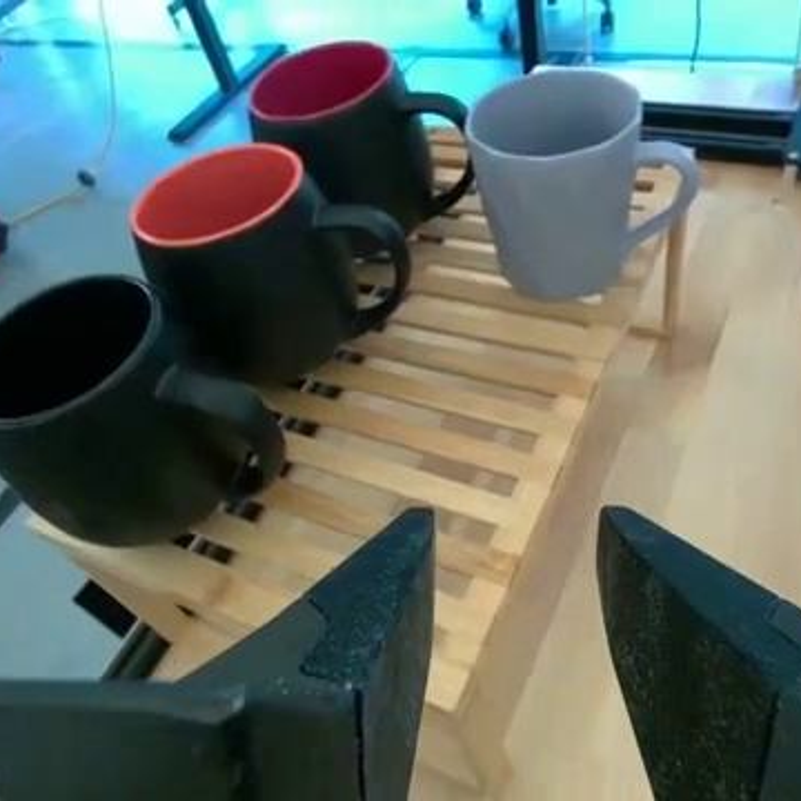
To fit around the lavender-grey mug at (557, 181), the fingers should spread 10 centimetres.
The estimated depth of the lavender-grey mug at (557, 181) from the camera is 34 centimetres.
